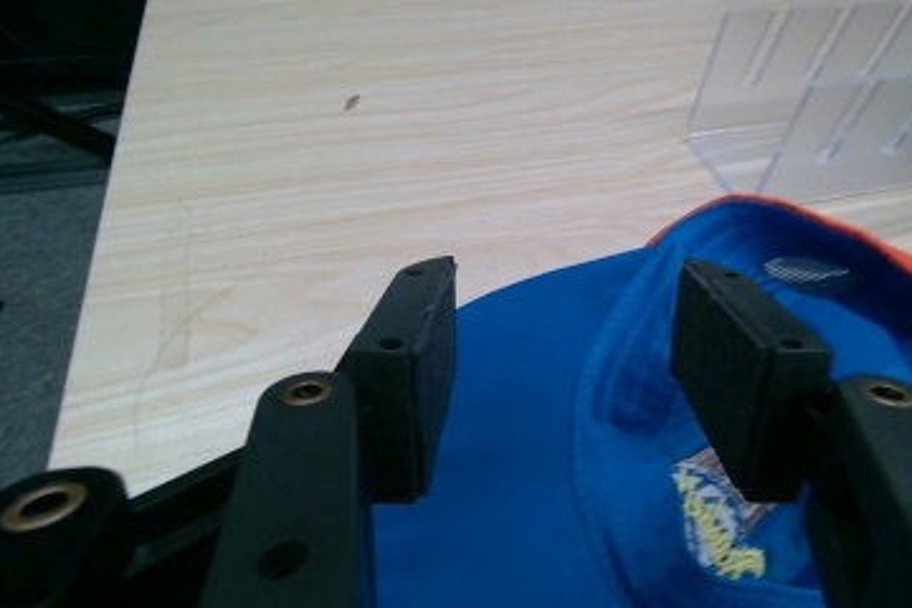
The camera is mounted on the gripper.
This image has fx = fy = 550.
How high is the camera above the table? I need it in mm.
173 mm.

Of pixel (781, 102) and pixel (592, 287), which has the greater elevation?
Pixel (592, 287).

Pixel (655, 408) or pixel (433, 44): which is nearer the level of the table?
Pixel (433, 44).

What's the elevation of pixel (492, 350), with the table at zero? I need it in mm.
37 mm.

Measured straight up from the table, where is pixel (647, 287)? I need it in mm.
42 mm.

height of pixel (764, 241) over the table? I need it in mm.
38 mm.

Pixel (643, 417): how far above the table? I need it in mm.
19 mm.

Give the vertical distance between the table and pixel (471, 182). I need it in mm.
0 mm.

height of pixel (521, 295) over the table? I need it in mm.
43 mm.

